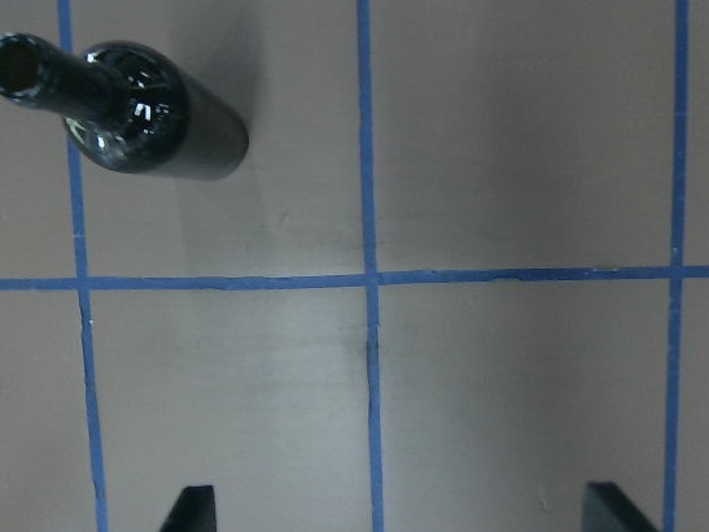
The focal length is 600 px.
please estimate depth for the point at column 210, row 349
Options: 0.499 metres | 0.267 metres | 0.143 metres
0.499 metres
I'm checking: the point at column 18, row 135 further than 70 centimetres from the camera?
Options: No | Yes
No
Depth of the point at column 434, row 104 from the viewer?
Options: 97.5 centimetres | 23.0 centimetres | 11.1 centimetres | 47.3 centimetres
47.3 centimetres
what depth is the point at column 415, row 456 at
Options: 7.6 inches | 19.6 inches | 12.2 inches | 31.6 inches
19.6 inches
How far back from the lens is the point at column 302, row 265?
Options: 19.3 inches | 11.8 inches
19.3 inches
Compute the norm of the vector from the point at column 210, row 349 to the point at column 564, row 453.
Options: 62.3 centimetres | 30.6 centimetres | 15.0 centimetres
30.6 centimetres
